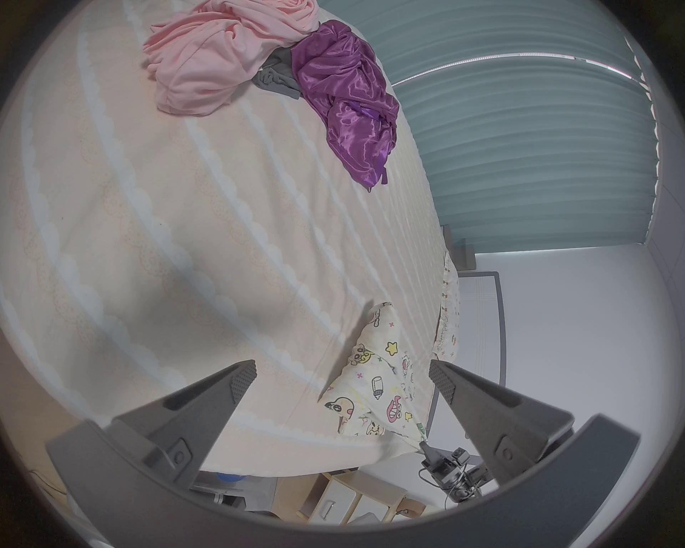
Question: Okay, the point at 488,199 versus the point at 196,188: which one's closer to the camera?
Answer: point at 196,188

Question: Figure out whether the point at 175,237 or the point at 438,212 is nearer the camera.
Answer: point at 175,237

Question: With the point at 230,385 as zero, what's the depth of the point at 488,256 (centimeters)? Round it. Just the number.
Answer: 146

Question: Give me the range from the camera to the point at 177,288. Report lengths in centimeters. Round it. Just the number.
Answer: 12

